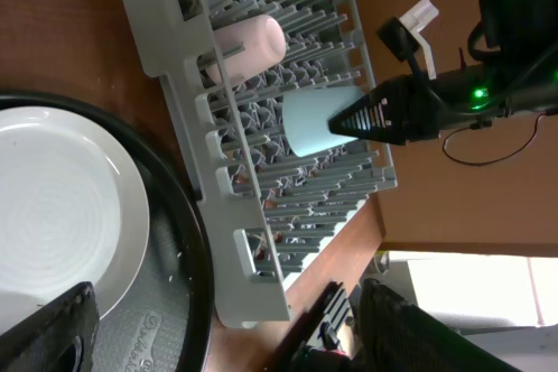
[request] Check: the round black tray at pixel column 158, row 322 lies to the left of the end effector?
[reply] yes
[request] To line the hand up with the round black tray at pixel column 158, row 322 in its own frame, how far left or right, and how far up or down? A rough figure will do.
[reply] 7 cm left and 24 cm down
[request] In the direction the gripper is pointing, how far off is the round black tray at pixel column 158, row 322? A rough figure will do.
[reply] ~20 cm
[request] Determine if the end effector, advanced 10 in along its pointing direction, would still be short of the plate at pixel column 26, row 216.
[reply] no
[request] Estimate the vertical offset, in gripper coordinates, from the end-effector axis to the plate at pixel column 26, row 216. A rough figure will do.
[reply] 9 cm down
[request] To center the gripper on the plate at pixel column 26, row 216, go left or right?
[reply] left
